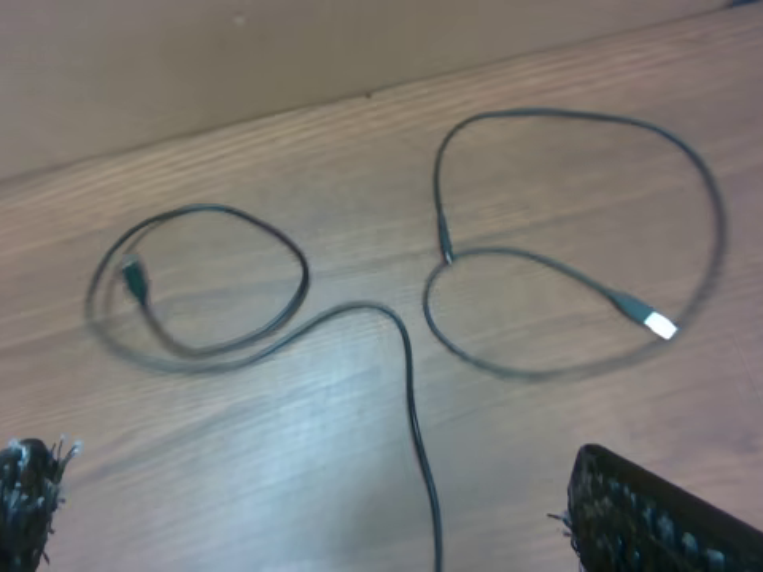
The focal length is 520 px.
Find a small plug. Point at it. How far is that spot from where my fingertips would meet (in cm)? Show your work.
Where the fingertips would meet: at (320, 473), depth: about 9.5 cm
Small plug: at (638, 310), depth: about 39.9 cm
Ahead = object depth - fingertip depth = 39.9 - 9.5 = 30.4 cm
Right of the fingertips: about 24.7 cm
Down from the fingertips: about -1.4 cm
Distance = sqrt(ahead^2 + right^2 + down^2) = sqrt(30.4^2 + 24.7^2 + (-1.4)^2) = 39.2 cm
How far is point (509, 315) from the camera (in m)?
0.407
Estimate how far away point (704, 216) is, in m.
0.426
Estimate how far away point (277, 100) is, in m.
0.471
